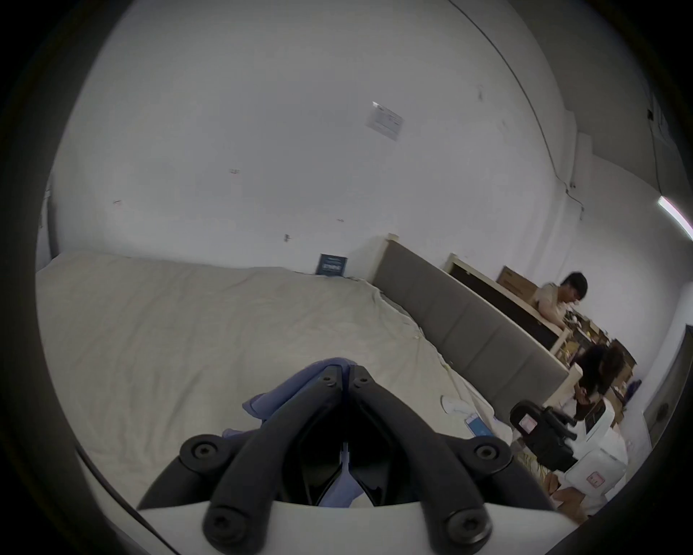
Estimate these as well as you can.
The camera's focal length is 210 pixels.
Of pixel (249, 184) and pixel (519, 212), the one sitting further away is pixel (519, 212).
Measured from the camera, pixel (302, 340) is 65.1 centimetres away.
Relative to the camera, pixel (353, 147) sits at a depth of 94.1 centimetres.
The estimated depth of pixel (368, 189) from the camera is 109.9 centimetres.
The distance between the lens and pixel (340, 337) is 72.8 centimetres.
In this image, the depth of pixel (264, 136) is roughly 74.7 centimetres.
